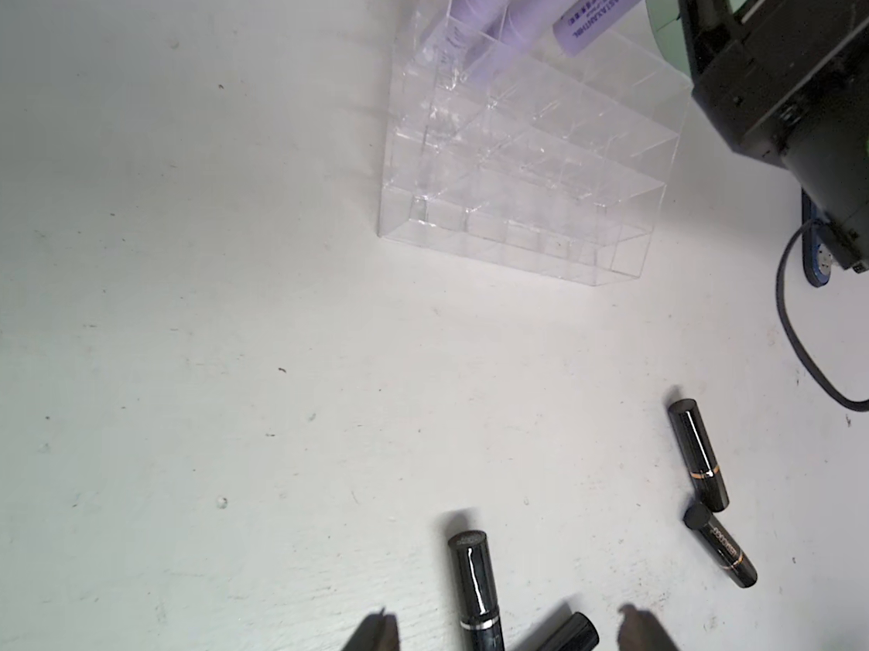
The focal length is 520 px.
Input: Which way should I slide the picture under the crop box to centre the black lipstick tube at (700, 520), right or left?
Output: left
Input: Does `assert z(the lilac tube at (592, 15)) >= z(the black lipstick tube at (700, 520))` pass, with z the distance along the camera's optical axis?
Output: no
Input: Suppose a cable pulls the black lipstick tube at (700, 520) and the lilac tube at (592, 15) toward the lens at the same speed. Does the black lipstick tube at (700, 520) arrive first?
Output: no
